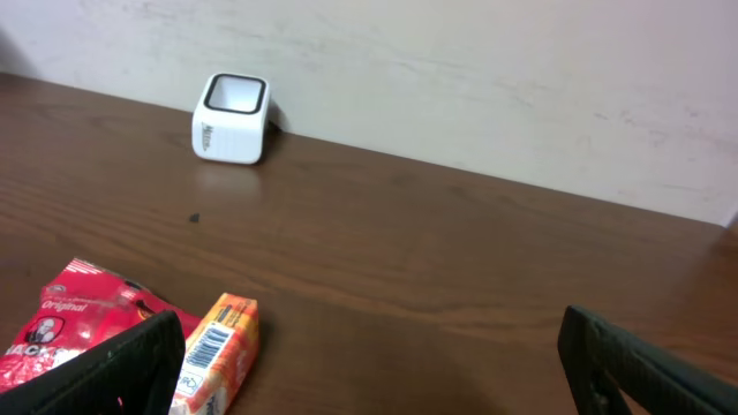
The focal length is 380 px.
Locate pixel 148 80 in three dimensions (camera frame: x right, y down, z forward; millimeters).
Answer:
(-348, -202, 594)

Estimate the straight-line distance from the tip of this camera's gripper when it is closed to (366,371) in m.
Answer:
0.194

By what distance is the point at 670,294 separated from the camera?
0.410 metres

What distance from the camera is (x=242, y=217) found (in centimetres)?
40.0

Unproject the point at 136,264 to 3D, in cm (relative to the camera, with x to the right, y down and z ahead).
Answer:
(-19.7, 5.0, 31.9)

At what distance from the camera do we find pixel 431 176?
55.7 centimetres

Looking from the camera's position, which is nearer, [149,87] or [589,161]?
[589,161]

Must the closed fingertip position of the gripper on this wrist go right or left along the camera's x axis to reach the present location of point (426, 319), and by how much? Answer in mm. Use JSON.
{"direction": "right", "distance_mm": 52}

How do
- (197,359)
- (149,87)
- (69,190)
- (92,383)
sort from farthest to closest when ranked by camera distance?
(149,87)
(69,190)
(197,359)
(92,383)

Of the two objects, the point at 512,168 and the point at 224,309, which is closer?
the point at 224,309

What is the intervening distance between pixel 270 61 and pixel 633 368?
1.878ft

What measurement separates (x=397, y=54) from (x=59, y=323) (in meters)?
0.470

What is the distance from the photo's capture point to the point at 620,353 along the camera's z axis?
0.244 ft

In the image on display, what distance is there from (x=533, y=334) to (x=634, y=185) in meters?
0.384

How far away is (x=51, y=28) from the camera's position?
22.60 inches

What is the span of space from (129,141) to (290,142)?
0.707 feet

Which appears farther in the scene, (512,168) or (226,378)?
(512,168)

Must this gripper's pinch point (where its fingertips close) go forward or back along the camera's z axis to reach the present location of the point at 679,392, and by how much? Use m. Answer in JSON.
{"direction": "back", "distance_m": 0.033}

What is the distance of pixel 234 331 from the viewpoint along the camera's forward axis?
0.722 ft

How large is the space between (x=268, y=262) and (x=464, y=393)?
198mm

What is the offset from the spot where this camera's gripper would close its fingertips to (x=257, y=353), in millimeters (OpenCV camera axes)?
(-77, 71, 173)

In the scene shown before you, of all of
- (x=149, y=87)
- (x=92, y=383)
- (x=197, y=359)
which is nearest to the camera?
(x=92, y=383)

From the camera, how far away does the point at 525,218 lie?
498 mm

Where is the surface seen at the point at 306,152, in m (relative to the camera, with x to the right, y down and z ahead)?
(-0.088, -0.079, 0.556)

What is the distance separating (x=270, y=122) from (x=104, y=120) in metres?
0.235

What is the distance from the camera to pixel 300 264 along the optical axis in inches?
13.92

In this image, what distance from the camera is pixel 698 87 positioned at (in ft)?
1.603
